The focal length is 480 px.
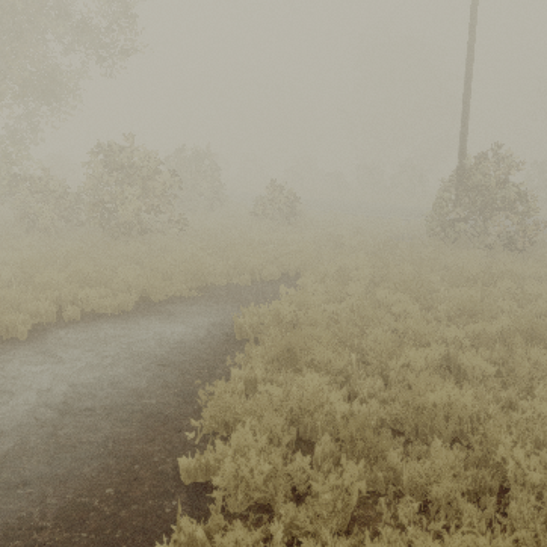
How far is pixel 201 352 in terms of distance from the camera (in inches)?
322

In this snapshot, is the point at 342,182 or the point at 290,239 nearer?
the point at 290,239

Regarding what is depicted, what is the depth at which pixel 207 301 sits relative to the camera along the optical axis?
10951mm

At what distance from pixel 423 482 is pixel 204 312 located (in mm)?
6382

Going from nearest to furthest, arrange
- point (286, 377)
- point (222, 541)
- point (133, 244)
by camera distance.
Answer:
1. point (222, 541)
2. point (286, 377)
3. point (133, 244)

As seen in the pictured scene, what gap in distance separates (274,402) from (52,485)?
235 cm

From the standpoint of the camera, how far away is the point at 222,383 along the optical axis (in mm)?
5916

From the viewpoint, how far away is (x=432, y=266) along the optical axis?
12928 mm

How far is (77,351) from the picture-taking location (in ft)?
26.9

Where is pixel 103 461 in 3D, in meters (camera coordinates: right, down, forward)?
(-1.79, 1.97, 5.33)

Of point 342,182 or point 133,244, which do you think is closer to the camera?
point 133,244

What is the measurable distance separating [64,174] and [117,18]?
908 inches

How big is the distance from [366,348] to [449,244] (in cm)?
1023

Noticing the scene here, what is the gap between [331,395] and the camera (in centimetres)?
576

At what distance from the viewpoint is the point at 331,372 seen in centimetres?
682

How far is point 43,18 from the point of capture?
634 inches

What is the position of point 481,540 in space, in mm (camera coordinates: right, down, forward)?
(1402, 1779, 3352)

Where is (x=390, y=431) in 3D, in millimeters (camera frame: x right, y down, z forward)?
(1353, 1792, 5659)

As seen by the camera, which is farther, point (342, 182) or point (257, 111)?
point (257, 111)

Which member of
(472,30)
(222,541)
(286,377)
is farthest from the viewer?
(472,30)
